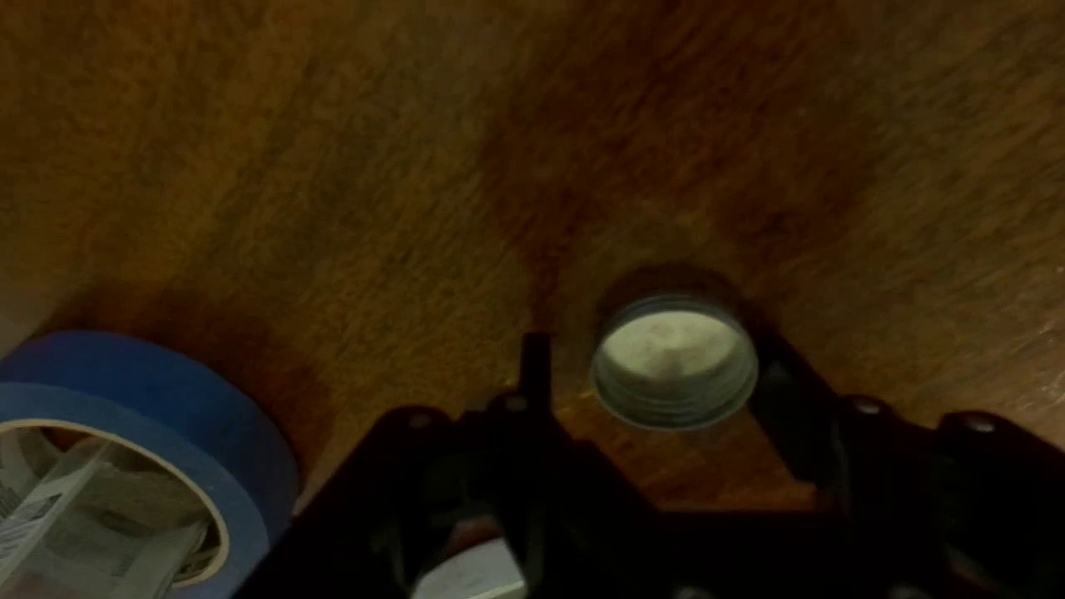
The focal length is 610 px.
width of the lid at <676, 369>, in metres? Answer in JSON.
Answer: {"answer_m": 0.044}
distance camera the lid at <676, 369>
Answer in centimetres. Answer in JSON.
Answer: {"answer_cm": 17.0}
